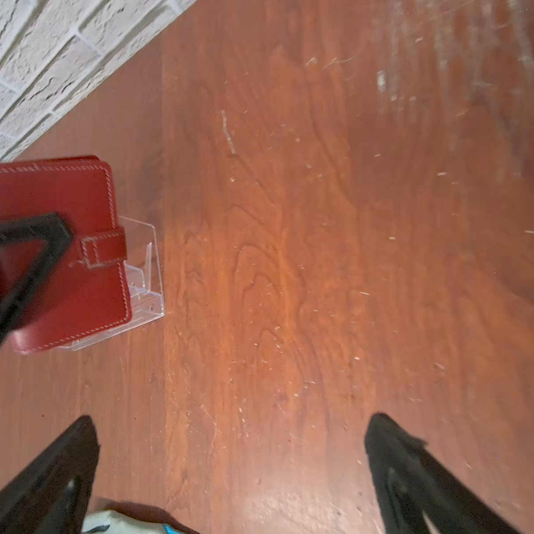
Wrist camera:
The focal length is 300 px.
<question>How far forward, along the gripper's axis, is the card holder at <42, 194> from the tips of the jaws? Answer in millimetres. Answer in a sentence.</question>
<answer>For the fingertips to be even with the card holder at <42, 194>, the arm must advance 112 millimeters.</answer>
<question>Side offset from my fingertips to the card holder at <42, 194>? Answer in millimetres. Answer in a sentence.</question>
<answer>The left-right offset of the card holder at <42, 194> with respect to the end effector is 107 millimeters to the left.</answer>
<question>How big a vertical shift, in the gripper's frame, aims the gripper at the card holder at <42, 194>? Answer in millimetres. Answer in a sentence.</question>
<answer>The up/down move of the end effector in its own frame that lines it up with the card holder at <42, 194> is 41 millimeters up.</answer>
